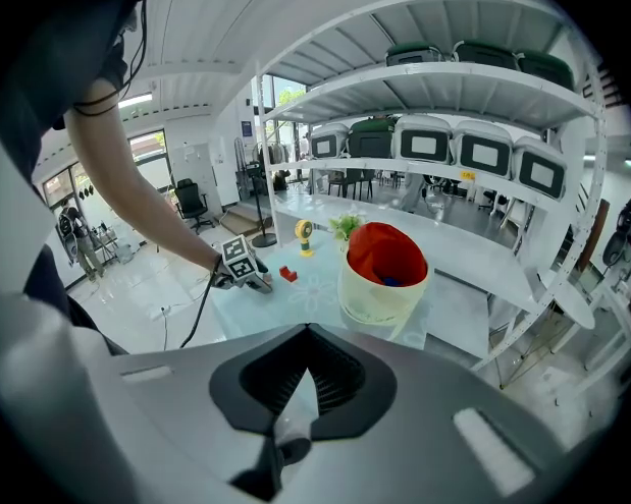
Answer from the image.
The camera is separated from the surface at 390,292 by 9 inches.
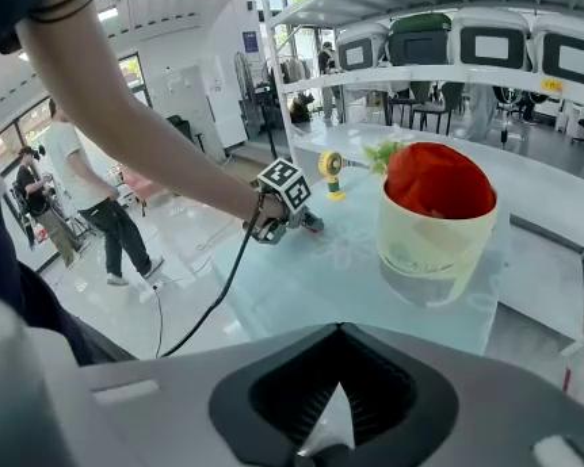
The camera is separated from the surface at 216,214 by 91 inches.
